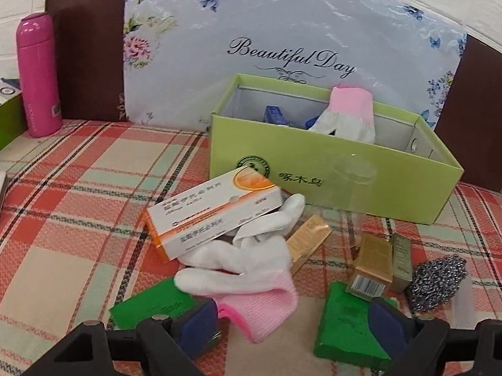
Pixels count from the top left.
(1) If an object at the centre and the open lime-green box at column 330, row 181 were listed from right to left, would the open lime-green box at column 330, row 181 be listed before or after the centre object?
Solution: Before
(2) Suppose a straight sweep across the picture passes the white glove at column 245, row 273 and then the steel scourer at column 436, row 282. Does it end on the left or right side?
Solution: Right
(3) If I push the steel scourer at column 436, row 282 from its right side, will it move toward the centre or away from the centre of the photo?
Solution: Toward the centre
